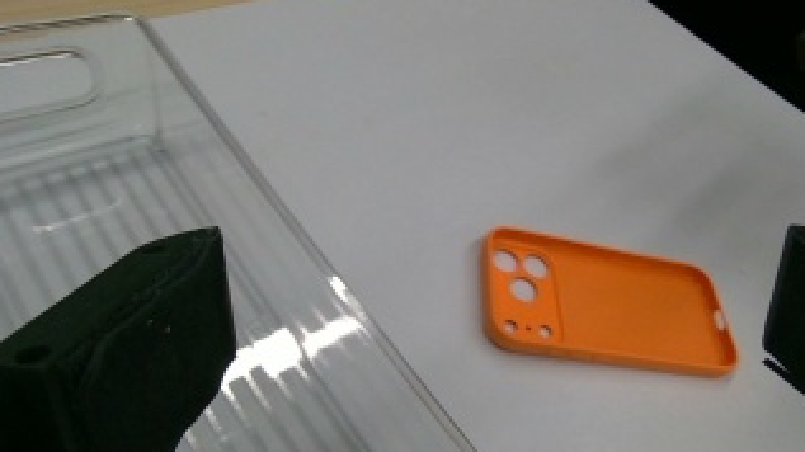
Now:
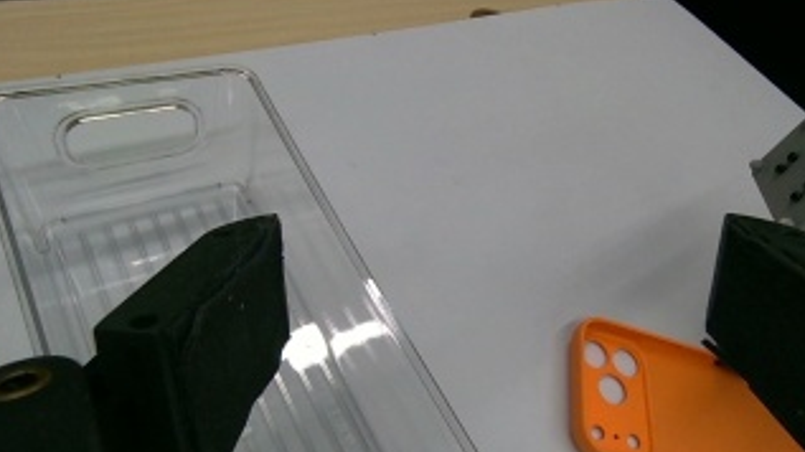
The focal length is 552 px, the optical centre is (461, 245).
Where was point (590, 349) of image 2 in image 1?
[500, 256]
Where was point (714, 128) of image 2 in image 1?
[619, 62]
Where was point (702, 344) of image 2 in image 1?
[609, 246]
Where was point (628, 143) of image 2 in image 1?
[534, 80]
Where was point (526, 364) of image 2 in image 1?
[441, 273]
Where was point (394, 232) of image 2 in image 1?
[307, 169]
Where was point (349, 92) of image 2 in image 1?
[255, 50]
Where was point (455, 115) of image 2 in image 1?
[363, 64]
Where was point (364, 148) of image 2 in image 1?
[273, 98]
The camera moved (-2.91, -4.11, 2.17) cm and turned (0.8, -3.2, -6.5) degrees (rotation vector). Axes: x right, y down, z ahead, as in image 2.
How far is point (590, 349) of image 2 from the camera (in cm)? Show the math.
In image 1: (500, 256)
Lens distortion: small
Without the rotation = (500, 256) rotated by (-0.8, 3.2, 6.5) degrees = (529, 270)
Disparity in y = 270 - 349 = -79 px
Pixels from centre = 270 - 245 = 25 px
Depth = (focal length * move down - pixels from centre * move ahead) / disparity = (552 * (-4.11) - 25 * 2.17) / (-79) = (-2268.72 - 54.25) / (-79) = -2322.97 / (-79) = 29.4 cm
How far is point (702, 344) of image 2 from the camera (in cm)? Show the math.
In image 1: (609, 246)
Lens distortion: small
Without the rotation = (609, 246) rotated by (-0.8, 3.2, 6.5) degrees = (641, 273)
Disparity in y = 273 - 344 = -71 px
Pixels from centre = 273 - 245 = 28 px
Depth = (focal length * move down - pixels from centre * move ahead) / disparity = (552 * (-4.11) - 28 * 2.17) / (-71) = (-2268.72 - 60.76) / (-71) = -2329.48 / (-71) = 32.8 cm
